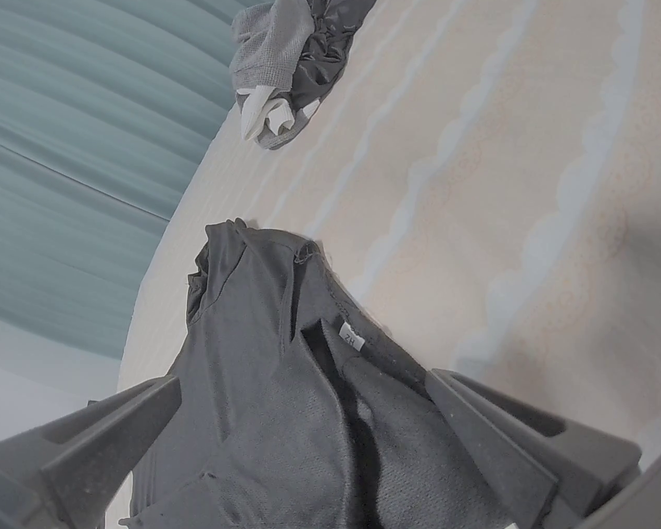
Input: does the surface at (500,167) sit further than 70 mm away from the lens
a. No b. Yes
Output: b.
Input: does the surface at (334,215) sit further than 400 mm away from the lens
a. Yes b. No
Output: b.
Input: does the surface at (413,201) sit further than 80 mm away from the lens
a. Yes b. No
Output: a.
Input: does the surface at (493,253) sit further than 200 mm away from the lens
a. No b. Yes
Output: a.
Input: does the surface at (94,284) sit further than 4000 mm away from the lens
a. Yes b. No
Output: b.
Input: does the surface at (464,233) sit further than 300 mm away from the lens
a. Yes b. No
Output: b.
